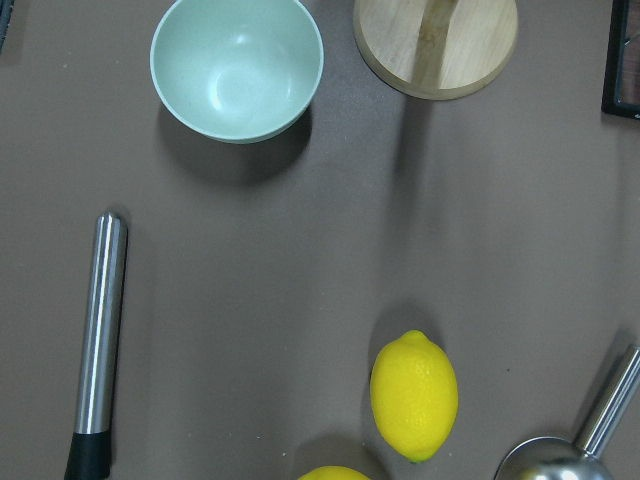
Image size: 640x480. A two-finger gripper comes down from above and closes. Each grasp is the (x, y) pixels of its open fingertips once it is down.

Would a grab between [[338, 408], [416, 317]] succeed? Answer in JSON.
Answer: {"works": false, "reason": "slips"}

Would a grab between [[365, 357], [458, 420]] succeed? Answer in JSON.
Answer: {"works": true}

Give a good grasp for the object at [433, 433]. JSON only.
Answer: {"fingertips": [[371, 438], [448, 345]]}

